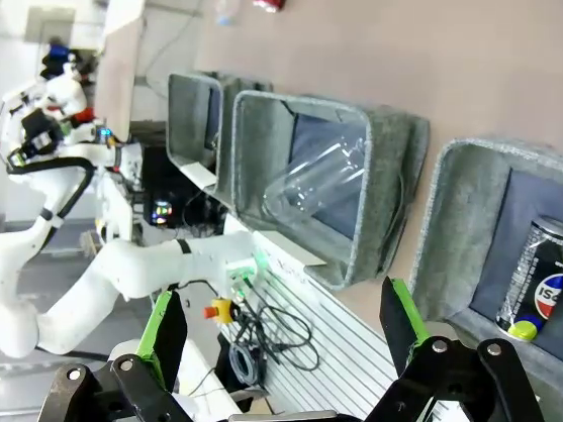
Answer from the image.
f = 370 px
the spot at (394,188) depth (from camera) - 42 cm
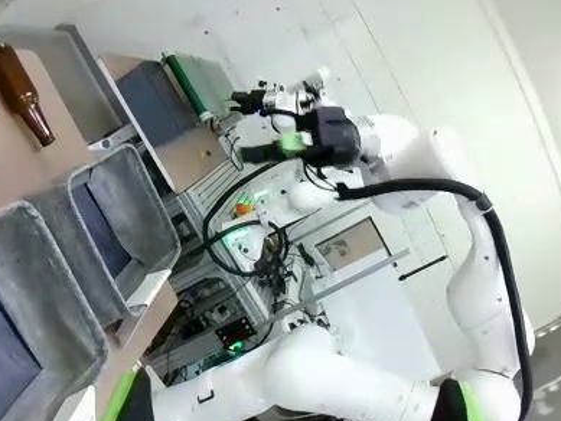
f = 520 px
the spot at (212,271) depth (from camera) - 200 cm
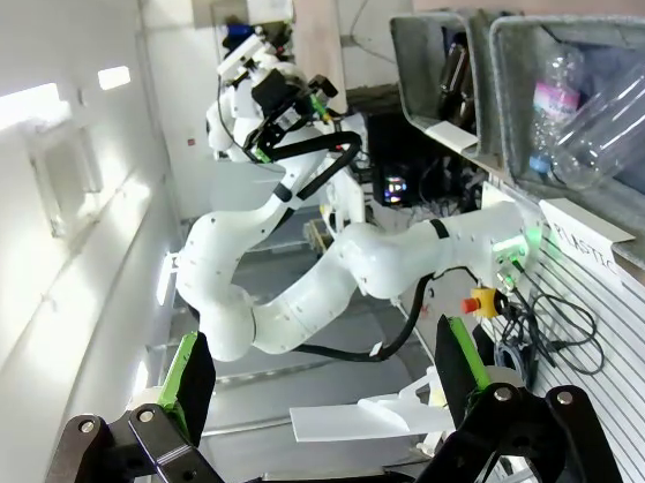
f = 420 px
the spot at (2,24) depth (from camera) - 181 cm
